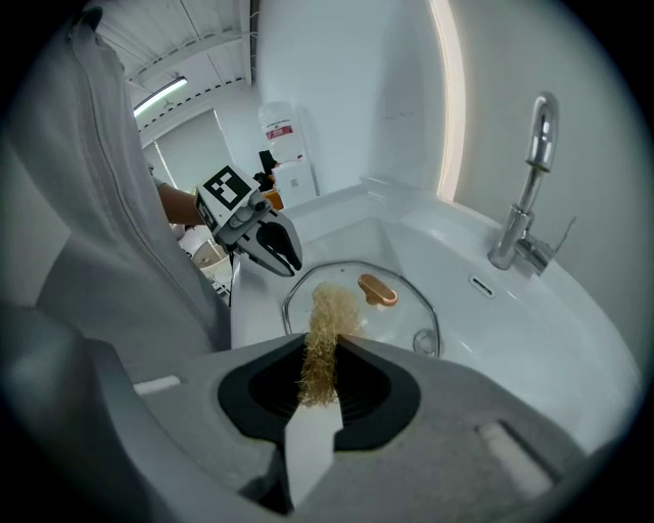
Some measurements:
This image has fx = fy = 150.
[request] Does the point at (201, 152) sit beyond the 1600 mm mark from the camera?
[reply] Yes
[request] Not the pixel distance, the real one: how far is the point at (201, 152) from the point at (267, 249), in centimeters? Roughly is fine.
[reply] About 389 cm, straight-line.
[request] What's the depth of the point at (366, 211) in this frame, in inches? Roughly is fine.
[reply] I'd estimate 17 in.
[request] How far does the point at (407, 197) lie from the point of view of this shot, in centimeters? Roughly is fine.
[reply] Depth: 40 cm.
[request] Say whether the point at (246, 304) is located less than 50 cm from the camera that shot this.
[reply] Yes
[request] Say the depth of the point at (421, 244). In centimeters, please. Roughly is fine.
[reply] Somewhere near 31 cm.
